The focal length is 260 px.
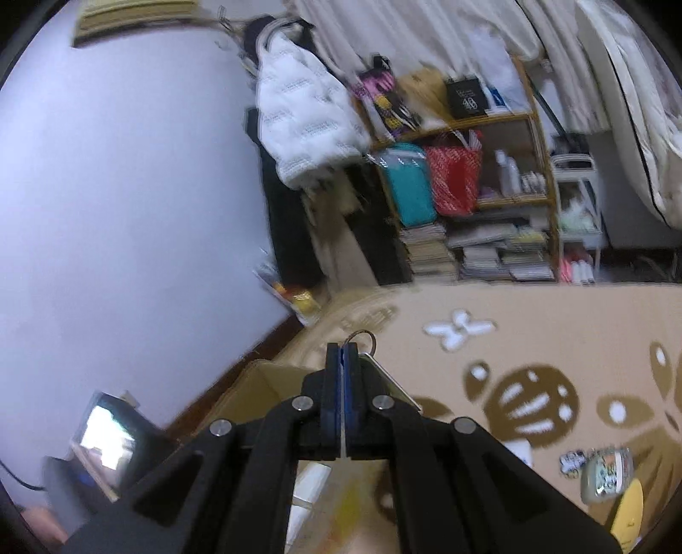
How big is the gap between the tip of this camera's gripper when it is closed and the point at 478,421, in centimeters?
21.2

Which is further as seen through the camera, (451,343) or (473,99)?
(473,99)

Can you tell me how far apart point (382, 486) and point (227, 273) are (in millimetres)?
1110

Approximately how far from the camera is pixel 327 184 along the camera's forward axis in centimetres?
104.9

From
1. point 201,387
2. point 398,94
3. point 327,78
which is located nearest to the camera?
point 327,78

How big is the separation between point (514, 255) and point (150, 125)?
1671 mm

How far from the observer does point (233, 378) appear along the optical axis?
1.129 metres

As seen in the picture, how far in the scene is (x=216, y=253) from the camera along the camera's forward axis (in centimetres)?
107.9

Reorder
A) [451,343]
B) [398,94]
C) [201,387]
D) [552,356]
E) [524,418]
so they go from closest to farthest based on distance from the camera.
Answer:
[524,418]
[552,356]
[451,343]
[398,94]
[201,387]

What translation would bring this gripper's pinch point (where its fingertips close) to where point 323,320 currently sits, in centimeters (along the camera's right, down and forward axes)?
(-4.0, 4.7, 44.9)

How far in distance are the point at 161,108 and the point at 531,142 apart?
1660 mm

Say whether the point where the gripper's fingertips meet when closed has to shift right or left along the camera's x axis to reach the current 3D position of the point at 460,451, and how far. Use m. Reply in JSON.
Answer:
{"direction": "right", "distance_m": 0.030}

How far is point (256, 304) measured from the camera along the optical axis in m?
1.251

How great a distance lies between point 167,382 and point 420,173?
4.353 ft

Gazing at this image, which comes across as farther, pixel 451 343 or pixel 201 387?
pixel 201 387

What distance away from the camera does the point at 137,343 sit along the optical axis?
804 mm

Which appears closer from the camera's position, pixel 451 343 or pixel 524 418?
pixel 524 418

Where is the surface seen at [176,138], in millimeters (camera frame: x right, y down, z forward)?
(-734, -645, 874)

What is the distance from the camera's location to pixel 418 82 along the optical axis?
2.535 feet

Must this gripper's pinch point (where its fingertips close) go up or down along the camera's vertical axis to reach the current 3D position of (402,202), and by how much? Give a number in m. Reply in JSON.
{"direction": "up", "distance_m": 0.354}

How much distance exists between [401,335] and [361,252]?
0.757m

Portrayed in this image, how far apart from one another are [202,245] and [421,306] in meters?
0.961

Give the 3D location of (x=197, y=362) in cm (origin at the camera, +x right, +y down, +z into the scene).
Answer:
(-63.9, 35.3, 101.1)

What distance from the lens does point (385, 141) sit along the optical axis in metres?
0.935

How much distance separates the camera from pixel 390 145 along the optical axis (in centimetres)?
94.0

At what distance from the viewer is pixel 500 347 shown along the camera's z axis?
30.4 cm

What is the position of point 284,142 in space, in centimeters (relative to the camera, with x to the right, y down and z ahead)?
(-18.1, -45.0, 74.9)
